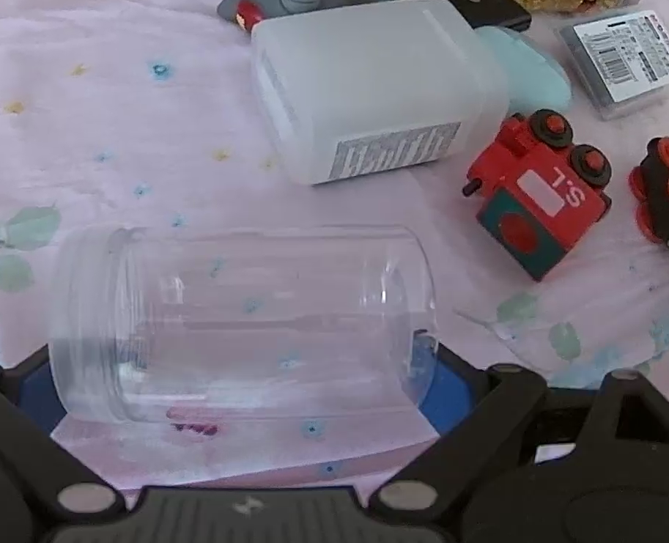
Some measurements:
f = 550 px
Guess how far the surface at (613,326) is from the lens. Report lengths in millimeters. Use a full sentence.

The surface at (613,326) sits 192 millimeters from the camera.

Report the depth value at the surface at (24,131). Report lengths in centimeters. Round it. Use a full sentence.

The distance from the camera to the surface at (24,131) is 19 centimeters.

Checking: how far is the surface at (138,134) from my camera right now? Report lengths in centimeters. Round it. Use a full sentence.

Measured from the camera, the surface at (138,134) is 20 centimeters away.

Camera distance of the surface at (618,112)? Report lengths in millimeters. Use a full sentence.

In camera coordinates, the surface at (618,112) has a depth of 246 millimeters.

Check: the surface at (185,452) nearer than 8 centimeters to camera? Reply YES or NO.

NO

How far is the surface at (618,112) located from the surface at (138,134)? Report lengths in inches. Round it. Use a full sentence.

The actual distance between the surface at (618,112) and the surface at (138,134) is close to 9 inches.

